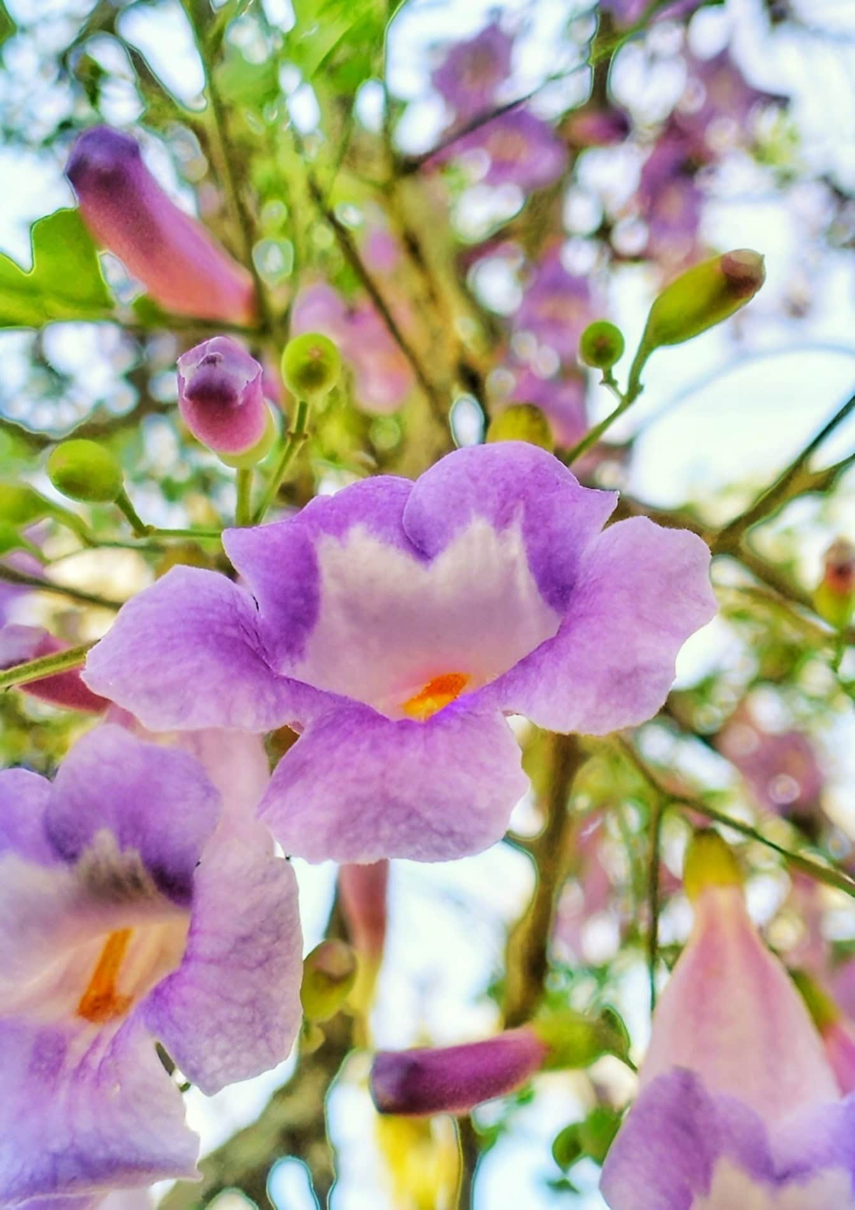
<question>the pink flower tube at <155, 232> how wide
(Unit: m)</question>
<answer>The pink flower tube at <155, 232>: about 0.009m.</answer>
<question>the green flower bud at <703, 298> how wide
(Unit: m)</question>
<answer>The green flower bud at <703, 298>: about 0.007m.</answer>
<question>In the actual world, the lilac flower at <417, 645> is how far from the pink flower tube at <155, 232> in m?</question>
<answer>Somewhere around 0.067m.</answer>
